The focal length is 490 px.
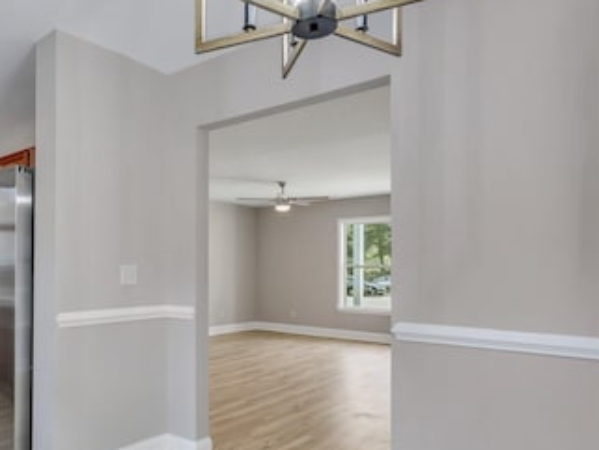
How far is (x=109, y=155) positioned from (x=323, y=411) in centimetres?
286

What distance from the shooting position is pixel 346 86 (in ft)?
8.65

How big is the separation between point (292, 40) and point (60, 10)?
1.61 meters

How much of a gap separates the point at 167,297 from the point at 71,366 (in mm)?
815

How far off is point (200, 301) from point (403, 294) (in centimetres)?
134

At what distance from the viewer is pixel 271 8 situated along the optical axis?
109 cm

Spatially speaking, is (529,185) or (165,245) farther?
(165,245)

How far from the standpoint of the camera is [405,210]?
2.40m

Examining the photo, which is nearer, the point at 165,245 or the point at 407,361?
the point at 407,361

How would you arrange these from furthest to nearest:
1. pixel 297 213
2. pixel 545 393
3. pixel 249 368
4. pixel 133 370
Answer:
pixel 297 213 → pixel 249 368 → pixel 133 370 → pixel 545 393

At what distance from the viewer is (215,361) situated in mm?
6303

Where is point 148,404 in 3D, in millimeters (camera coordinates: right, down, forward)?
(-986, 1166, 2958)

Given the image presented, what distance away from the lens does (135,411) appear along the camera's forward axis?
2860 millimetres

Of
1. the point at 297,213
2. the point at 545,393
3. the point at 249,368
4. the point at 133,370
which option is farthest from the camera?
the point at 297,213

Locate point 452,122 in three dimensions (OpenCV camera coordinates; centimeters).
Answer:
(62, -43, 234)

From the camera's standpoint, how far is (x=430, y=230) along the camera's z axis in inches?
92.3

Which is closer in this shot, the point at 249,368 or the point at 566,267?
the point at 566,267

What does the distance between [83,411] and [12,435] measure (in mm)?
478

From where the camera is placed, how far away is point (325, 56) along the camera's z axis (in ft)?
8.82

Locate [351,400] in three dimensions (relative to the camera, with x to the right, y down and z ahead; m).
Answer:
(0.45, 1.67, 4.72)

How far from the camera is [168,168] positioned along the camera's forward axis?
3213mm

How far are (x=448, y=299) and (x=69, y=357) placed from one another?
6.42ft

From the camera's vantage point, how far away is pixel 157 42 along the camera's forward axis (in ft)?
9.34
